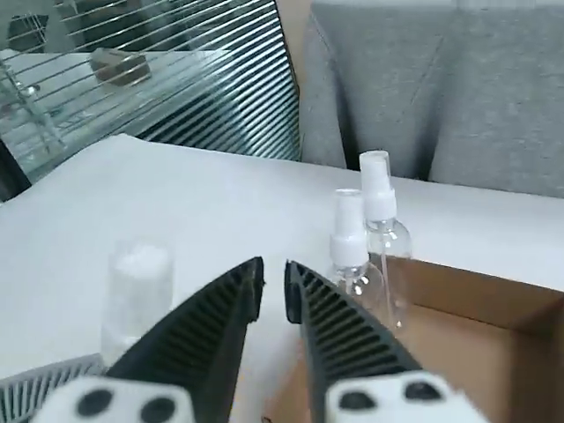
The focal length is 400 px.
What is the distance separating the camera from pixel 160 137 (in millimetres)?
888

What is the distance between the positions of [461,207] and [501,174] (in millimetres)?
52

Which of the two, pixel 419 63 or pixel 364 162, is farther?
pixel 419 63

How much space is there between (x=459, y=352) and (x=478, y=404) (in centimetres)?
3.9

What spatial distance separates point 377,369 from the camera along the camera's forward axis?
0.08 m

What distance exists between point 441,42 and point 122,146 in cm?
55.3

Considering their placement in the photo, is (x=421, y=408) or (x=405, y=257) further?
(x=405, y=257)

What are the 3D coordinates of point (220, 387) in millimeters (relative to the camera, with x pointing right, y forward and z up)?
(-17, 95, -42)

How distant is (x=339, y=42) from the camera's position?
1.467ft

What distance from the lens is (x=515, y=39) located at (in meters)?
0.34

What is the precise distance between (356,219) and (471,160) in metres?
0.26

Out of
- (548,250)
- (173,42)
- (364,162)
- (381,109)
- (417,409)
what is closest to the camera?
(417,409)

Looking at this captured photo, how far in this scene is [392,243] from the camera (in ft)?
0.89

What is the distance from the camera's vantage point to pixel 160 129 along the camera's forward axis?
885 mm

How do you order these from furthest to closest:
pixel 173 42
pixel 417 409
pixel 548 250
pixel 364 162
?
pixel 173 42
pixel 548 250
pixel 364 162
pixel 417 409

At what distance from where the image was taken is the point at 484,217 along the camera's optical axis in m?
0.42

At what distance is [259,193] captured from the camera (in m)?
0.52

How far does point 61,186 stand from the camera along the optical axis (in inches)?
24.50

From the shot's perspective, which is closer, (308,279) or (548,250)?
(308,279)

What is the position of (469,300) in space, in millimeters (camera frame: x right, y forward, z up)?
(137, 306, -68)

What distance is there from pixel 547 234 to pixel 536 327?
0.13 meters

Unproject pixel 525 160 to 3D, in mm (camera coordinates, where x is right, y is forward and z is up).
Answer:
(233, 397, 51)
